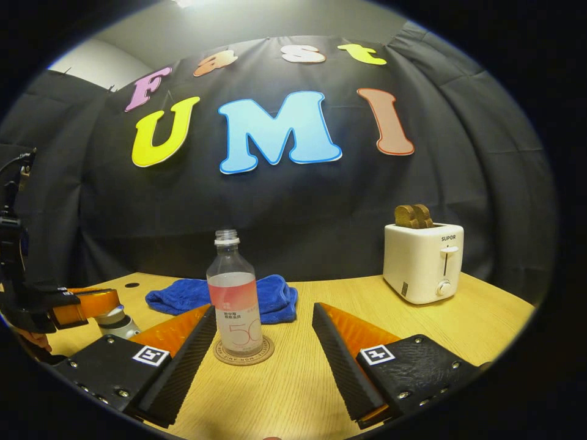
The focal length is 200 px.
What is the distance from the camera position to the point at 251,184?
535 mm

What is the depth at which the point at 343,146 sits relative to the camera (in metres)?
0.52

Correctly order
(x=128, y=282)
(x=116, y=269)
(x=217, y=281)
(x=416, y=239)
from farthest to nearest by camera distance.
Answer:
1. (x=116, y=269)
2. (x=128, y=282)
3. (x=416, y=239)
4. (x=217, y=281)

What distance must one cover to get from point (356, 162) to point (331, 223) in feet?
0.68

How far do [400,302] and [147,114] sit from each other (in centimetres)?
115.7

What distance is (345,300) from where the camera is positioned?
0.38 metres

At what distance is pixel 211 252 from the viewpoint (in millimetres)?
551

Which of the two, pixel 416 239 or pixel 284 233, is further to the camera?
pixel 284 233

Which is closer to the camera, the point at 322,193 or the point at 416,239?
the point at 416,239

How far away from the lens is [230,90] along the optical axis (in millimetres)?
549

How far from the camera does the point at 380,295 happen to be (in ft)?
1.21

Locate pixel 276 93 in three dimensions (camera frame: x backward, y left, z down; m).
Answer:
(-0.537, 0.038, -0.497)

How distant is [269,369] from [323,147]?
0.57 m

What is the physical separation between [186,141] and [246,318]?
0.65 metres

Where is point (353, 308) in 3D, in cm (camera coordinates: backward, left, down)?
(-33.0, -12.3, 19.2)

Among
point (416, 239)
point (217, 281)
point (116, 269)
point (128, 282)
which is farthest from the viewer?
point (116, 269)

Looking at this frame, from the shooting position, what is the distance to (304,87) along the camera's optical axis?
530mm

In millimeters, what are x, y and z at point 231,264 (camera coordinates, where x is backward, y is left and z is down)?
(-196, 65, 54)

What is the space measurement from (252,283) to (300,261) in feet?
1.11

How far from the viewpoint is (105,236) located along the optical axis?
0.59 m

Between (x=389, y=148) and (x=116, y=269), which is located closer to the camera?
(x=389, y=148)

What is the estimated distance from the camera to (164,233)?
56.0cm

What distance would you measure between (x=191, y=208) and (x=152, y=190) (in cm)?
19.9
